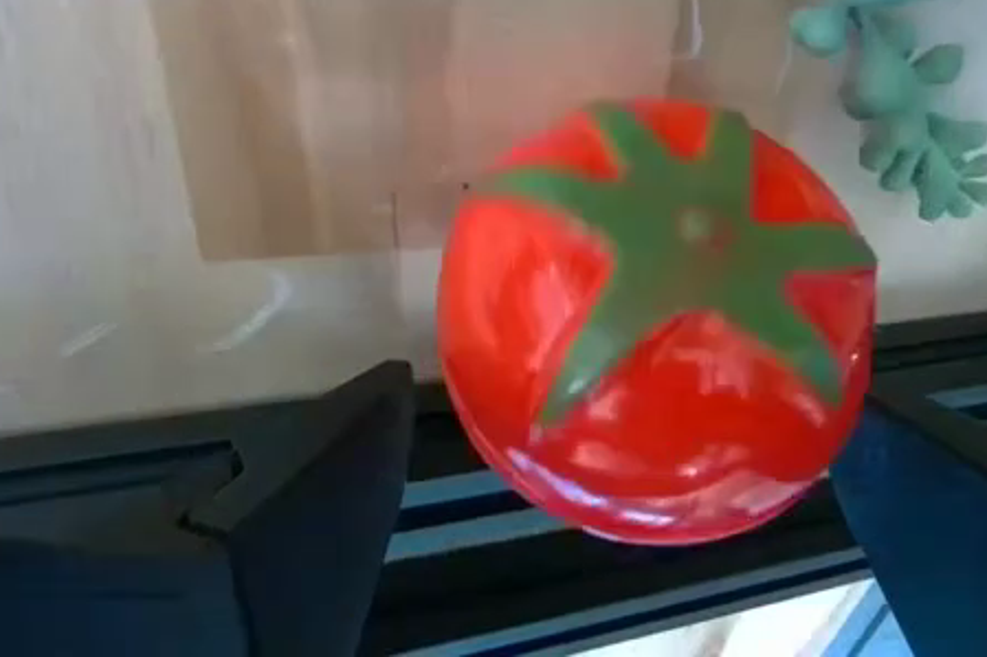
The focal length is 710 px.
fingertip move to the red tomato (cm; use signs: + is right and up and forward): [0, 3, -3]
